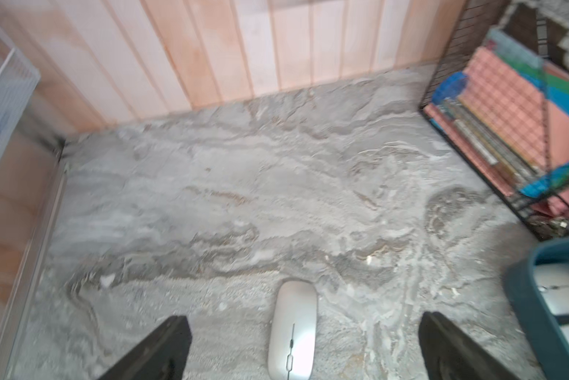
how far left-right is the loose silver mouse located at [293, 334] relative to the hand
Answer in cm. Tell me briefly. 1.3 cm left, more or less.
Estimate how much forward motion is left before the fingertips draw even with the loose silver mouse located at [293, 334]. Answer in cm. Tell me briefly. About 12.6 cm, forward only.
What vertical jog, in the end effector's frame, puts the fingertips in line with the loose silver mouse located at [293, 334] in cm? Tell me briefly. 20.0 cm down.
